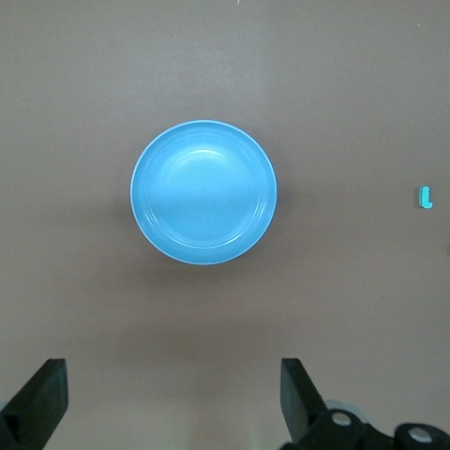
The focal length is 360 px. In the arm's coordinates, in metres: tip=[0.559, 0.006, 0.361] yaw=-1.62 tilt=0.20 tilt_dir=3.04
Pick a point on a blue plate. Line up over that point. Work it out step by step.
Blue plate: pixel (204, 182)
Going straight down, the gripper lands at: (192, 199)
Offset right in the picture ≈ 0.017 m
Offset up in the picture ≈ 0.024 m
Picture right, in the arm's axes = (cos(yaw), sin(yaw)) = (cos(-1.62), sin(-1.62)) = (-0.049, -0.999)
Picture up, in the arm's axes = (-sin(yaw), cos(yaw)) = (0.999, -0.049)
Move = offset right * picture right + offset up * picture up = 0.017 * (-0.049, -0.999) + 0.024 * (0.999, -0.049) = (0.023, -0.018) m
Goal = tip + move = (0.559, 0.006) + (0.023, -0.018) = (0.582, -0.012) m
Length of the move = sqrt(0.023^2 + (-0.018)^2) = 0.029 m
Already lined up (within 0.02 m)? 0.029 >= 0.02, so no
